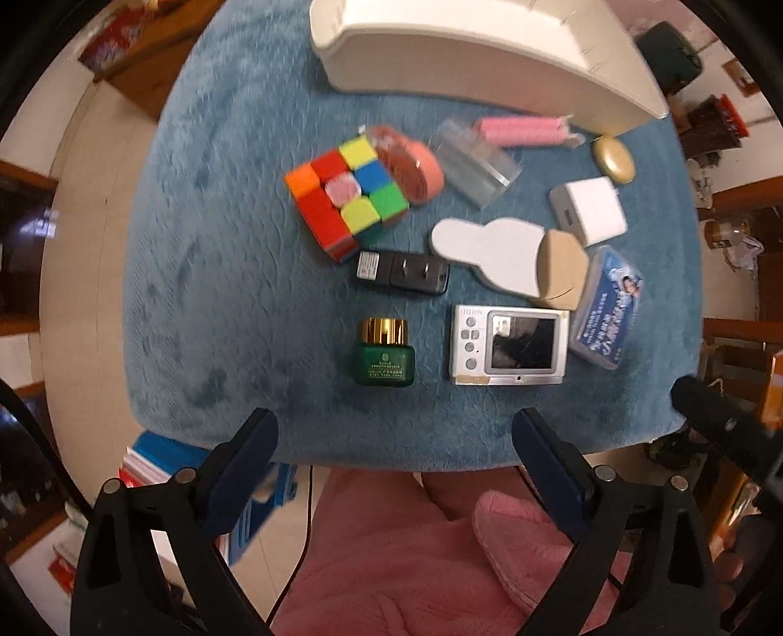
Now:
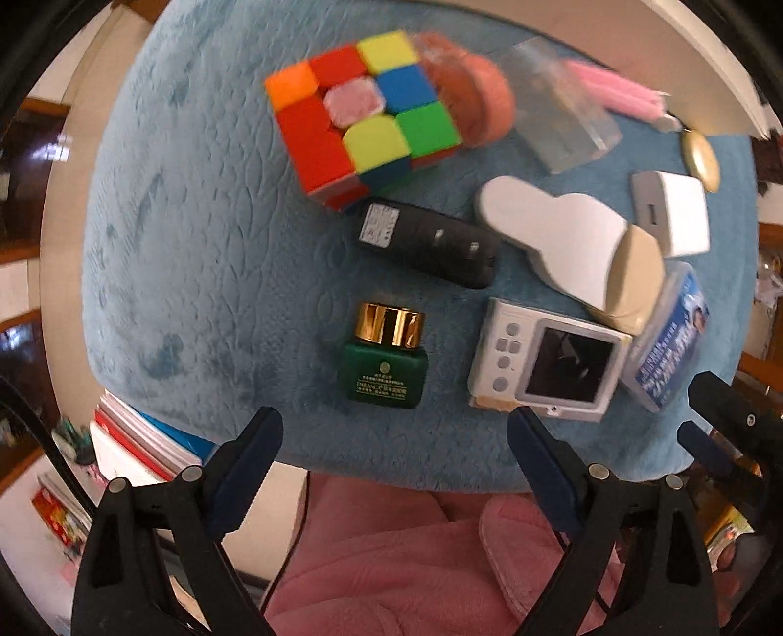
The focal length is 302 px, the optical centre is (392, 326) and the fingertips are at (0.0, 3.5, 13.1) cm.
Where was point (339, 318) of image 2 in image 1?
[348, 337]
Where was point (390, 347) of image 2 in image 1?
[386, 345]
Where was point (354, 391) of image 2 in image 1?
[366, 379]
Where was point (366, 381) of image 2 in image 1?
[374, 368]
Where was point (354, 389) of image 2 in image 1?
[366, 377]
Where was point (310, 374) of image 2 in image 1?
[332, 383]
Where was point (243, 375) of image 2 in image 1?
[279, 392]
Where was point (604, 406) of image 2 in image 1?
[561, 370]
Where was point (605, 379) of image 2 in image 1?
[555, 348]
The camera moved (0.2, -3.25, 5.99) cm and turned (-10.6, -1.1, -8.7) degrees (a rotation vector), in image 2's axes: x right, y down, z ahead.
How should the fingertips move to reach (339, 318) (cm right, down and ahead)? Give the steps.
Same point in image 1: (348, 337)
Lens distortion: small
Corrected for the turn = (348, 337) rotated by (10.6, 1.1, 8.7) degrees = (356, 275)
Shift in y = 275 - 318 = -43 px
Pixels from centre = 275 - 326 = -51 px
Depth = (focal length * move down - pixels from centre * move ahead) / shift = (302 * (-3.25) - (-51) * 5.99) / (-43) = (-981.5 - (-305.49)) / (-43) = -676.01 / (-43) = 15.7 cm
Right of the camera = (x - centre x) * depth / focal length = (339 - 392) * 15.7 / 302 = -2.8 cm
Down from the camera = (y - centre y) * depth / focal length = (318 - 326) * 15.7 / 302 = -0.4 cm
Offset = (right, down, depth) - fingertips = (-2.8, -0.4, 15.7) - (0.0, 3.5, 13.1) = (-2.8, -3.9, 2.6) cm
Between the fingers? no
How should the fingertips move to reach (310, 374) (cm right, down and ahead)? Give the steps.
Same point in image 1: (332, 383)
Lens distortion: small
Corrected for the turn = (332, 383) rotated by (10.6, 1.1, 8.7) degrees = (335, 318)
Shift in y = 318 - 374 = -56 px
Pixels from centre = 318 - 326 = -8 px
Depth = (focal length * move down - pixels from centre * move ahead) / shift = (302 * (-3.25) - (-8) * 5.99) / (-56) = (-981.5 - (-47.92)) / (-56) = -933.58 / (-56) = 16.7 cm
Right of the camera: about -4.7 cm
Down from the camera: about 2.7 cm
Offset = (right, down, depth) - fingertips = (-4.7, 2.7, 16.7) - (0.0, 3.5, 13.1) = (-4.7, -0.8, 3.6) cm
Between the fingers? no
